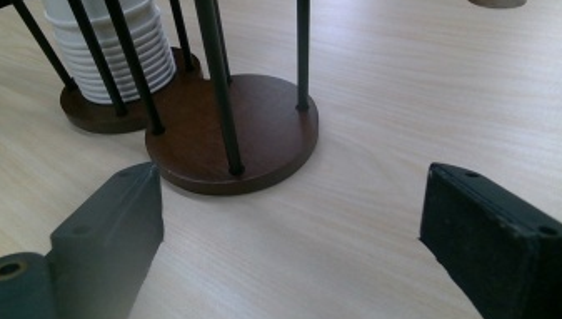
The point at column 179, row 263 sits 165 mm from the camera.
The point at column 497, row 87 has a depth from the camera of 250 mm.
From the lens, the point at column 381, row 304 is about 146 mm away.
